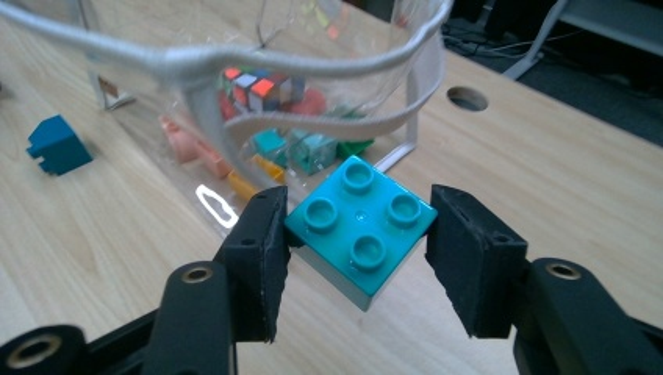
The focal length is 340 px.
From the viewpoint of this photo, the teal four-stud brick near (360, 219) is 9.1 centimeters away.
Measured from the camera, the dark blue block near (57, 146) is 26.4 centimeters away.
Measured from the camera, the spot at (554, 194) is 31.7 centimeters away.
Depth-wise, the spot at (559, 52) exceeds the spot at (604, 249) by 151.8 centimeters.
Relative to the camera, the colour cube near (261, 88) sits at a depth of 28.2 centimeters.
